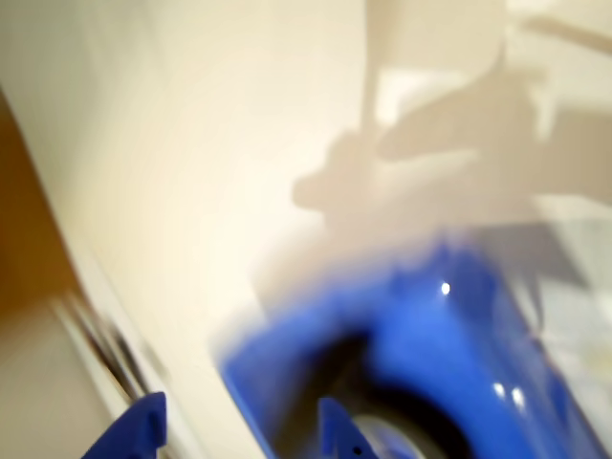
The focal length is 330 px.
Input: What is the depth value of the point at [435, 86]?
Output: Roughly 14.0 centimetres
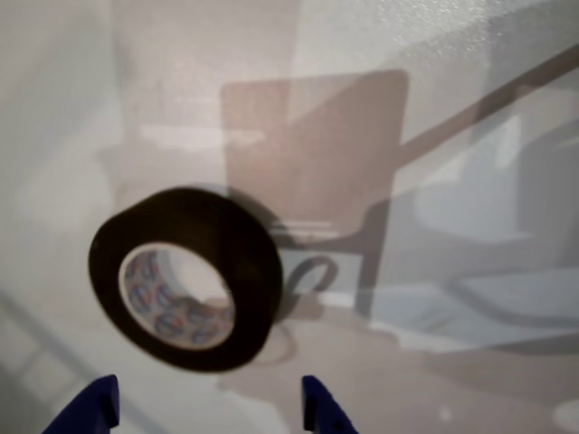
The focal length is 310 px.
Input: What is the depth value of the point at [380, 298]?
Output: Roughly 12.0 centimetres
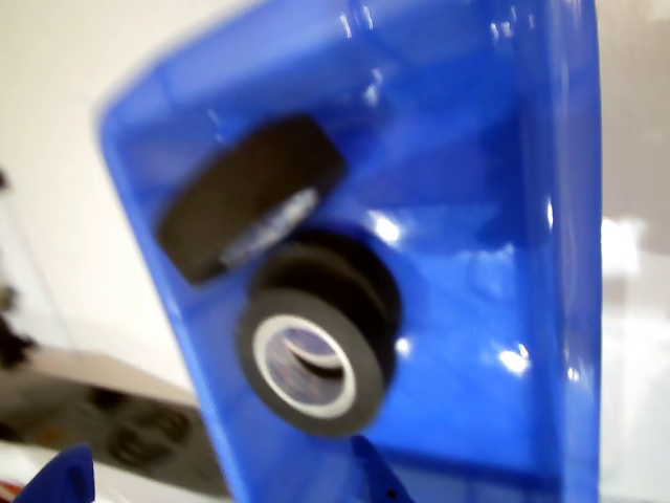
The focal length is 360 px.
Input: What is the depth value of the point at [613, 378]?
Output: Roughly 15.5 centimetres
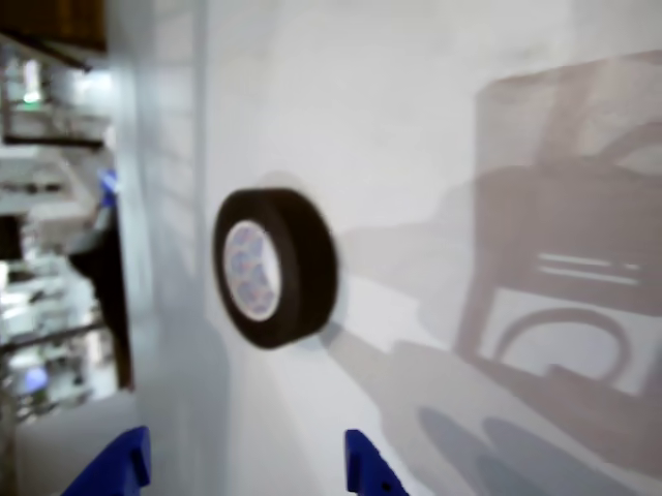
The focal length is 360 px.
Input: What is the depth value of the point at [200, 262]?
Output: Roughly 24.8 centimetres
